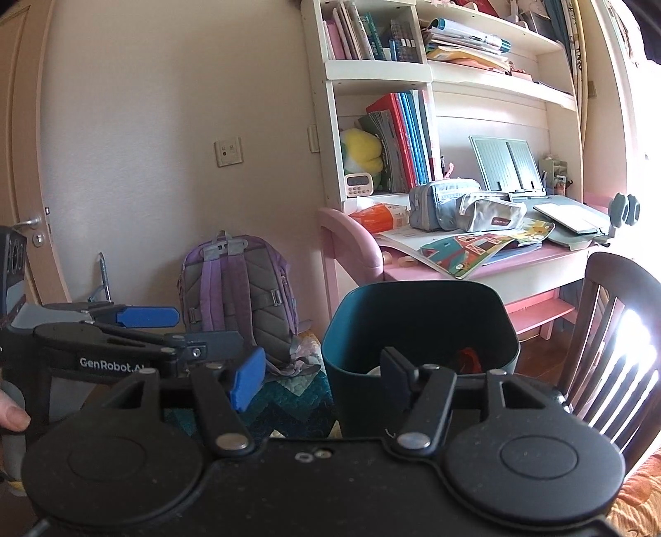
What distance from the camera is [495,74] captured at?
734 millimetres

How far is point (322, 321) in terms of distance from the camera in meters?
1.11

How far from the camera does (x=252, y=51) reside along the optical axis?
77.2cm

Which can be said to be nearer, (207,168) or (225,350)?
(225,350)

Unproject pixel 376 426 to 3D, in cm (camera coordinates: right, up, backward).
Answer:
(5.5, -15.9, -31.1)

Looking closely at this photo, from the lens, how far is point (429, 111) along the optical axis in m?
0.72

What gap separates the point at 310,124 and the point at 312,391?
799 mm

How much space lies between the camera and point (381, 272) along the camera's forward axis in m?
0.54

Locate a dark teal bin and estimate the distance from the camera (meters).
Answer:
[413, 298], 0.468 meters

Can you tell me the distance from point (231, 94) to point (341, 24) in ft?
1.33

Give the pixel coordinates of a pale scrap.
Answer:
(374, 372)

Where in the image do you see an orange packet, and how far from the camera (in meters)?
[376, 217], 0.708 meters

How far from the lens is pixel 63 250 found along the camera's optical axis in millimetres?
831

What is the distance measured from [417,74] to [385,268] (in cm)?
59.0

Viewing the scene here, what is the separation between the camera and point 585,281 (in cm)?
48.1

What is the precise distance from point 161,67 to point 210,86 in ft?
0.68

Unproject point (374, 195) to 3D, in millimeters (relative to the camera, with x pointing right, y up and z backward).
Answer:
(131, 239, -824)

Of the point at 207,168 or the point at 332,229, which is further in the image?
the point at 207,168

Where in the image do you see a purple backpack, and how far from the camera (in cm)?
(240, 298), 85.8 cm

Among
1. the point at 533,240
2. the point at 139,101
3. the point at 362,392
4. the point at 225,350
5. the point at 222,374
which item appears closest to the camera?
the point at 222,374

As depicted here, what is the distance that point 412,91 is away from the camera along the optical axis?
0.69m

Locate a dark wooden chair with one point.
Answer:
(612, 331)
